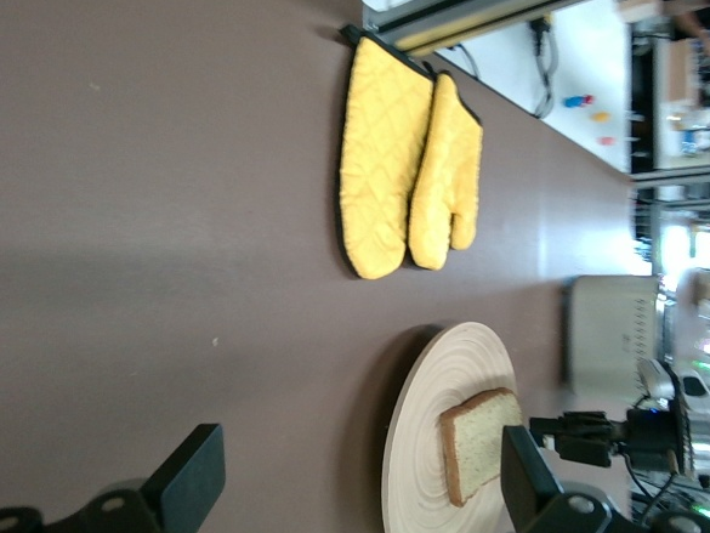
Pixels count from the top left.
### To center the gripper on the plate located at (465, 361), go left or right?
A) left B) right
B

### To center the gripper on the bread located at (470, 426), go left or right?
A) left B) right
B

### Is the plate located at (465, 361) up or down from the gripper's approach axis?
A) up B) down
B

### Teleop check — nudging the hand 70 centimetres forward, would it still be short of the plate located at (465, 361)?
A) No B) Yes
A

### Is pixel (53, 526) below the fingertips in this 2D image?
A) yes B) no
A

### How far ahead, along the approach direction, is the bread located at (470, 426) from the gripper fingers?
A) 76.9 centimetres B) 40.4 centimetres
B

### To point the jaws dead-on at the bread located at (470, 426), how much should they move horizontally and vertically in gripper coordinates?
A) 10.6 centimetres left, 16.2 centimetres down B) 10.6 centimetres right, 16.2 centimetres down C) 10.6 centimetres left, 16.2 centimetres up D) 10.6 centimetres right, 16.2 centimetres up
B

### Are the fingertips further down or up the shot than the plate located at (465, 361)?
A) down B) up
A

